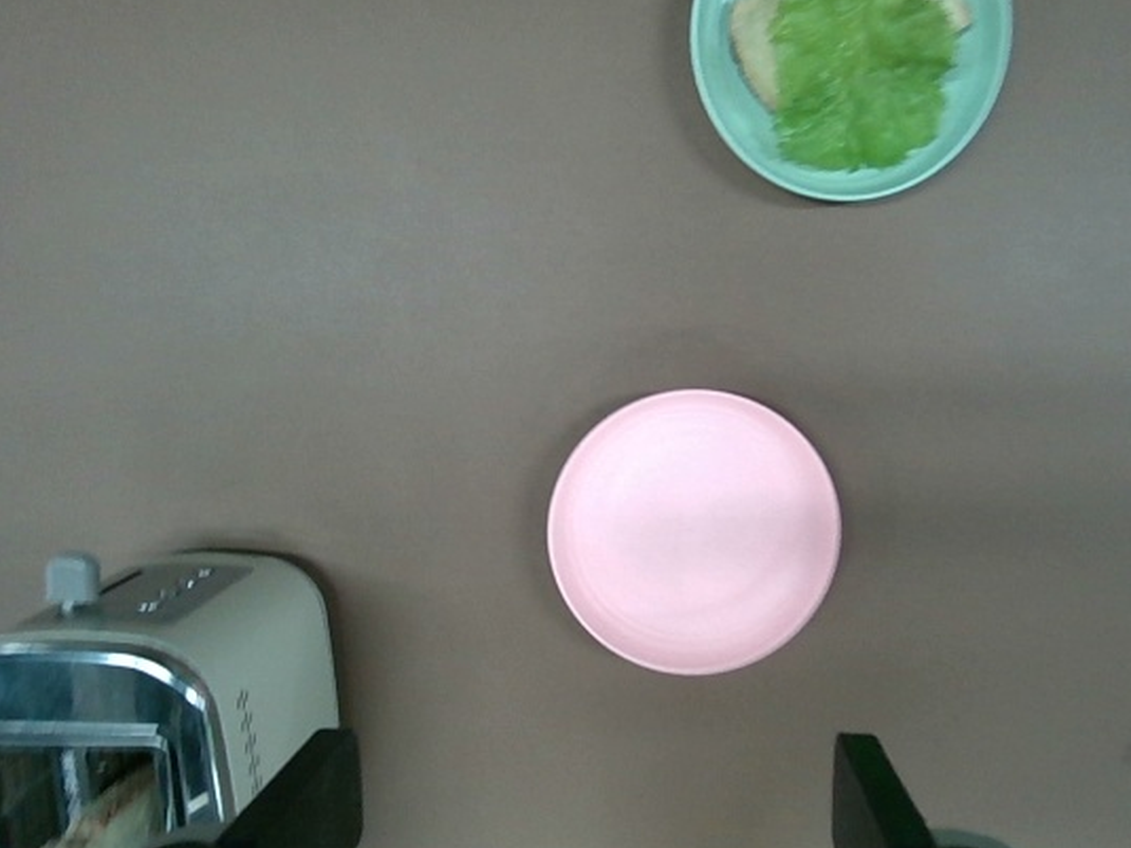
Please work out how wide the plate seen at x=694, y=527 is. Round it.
20 cm

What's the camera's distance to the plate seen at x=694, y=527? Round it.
59 cm

